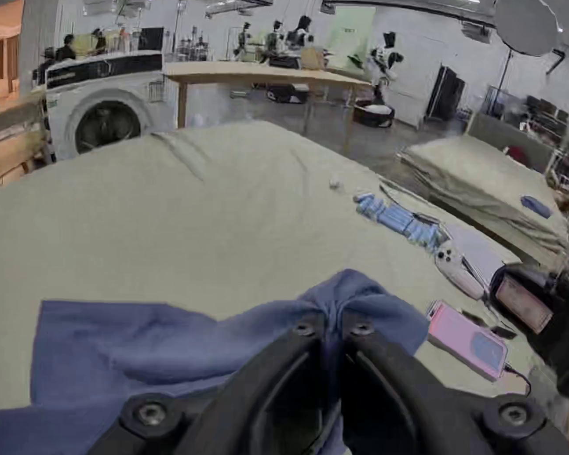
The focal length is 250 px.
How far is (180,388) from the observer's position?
212mm

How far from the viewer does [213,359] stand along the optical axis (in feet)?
0.820

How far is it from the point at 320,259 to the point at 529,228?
4.251ft

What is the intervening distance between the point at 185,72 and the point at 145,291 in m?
1.152

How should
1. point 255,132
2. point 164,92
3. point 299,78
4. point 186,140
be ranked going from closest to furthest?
point 186,140, point 255,132, point 164,92, point 299,78

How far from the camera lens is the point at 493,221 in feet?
3.380

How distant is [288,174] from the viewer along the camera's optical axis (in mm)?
644

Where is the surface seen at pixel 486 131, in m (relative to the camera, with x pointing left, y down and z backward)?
(-2.410, -1.136, -2.189)

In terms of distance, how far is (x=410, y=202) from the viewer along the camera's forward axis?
0.611m

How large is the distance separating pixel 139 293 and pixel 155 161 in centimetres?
42.1

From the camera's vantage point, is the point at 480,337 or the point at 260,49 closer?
the point at 480,337

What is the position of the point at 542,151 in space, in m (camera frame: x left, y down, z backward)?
(-2.866, -0.801, -1.663)

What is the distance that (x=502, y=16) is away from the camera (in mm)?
1289

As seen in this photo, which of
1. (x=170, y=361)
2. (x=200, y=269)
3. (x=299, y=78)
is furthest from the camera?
(x=299, y=78)

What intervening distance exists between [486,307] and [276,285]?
0.369 metres

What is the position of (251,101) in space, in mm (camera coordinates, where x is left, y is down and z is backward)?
(605, -2052, -3802)

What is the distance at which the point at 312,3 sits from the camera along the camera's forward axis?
4.669m

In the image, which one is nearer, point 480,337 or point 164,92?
point 480,337

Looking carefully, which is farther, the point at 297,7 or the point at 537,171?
the point at 297,7

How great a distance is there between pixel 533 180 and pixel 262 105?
148.05 inches

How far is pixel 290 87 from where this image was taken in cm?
374.4

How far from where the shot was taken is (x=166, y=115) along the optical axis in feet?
3.725

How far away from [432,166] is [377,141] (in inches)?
76.15
